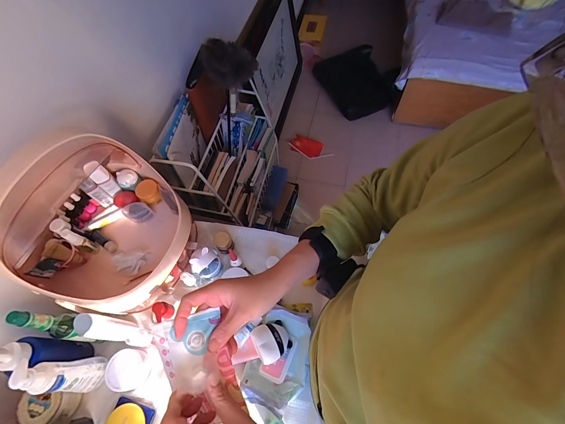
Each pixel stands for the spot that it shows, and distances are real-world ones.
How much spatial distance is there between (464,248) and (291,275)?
21.1 cm

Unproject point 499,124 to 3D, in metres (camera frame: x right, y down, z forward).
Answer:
(0.183, -0.074, 0.239)

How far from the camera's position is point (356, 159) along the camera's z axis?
73.27 inches

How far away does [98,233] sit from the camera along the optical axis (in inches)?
24.53

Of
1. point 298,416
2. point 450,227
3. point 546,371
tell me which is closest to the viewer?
point 546,371

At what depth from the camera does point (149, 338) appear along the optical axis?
57.7 cm

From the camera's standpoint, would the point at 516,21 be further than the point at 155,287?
Yes

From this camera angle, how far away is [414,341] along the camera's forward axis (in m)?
0.243

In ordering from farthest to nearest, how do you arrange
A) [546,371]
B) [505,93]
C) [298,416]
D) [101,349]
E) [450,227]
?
[505,93] > [101,349] > [298,416] > [450,227] > [546,371]

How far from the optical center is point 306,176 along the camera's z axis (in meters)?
1.741

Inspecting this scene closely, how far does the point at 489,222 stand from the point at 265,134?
1.099 meters

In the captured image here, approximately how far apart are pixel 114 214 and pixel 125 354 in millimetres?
302

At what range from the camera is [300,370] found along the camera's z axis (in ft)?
1.926

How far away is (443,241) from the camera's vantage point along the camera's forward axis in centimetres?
25.0

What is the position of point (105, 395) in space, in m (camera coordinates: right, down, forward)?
(-0.378, 0.391, 0.604)

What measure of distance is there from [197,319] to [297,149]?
5.241 feet

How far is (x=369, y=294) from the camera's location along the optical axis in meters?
0.310

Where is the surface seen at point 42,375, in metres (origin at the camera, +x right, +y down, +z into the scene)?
(-0.399, 0.272, 0.472)

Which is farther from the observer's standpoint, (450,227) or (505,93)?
(505,93)

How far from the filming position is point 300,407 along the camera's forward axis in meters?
0.574

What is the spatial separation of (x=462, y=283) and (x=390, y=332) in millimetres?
83

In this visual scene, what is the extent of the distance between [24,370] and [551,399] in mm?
654

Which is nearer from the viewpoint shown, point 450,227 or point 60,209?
point 450,227
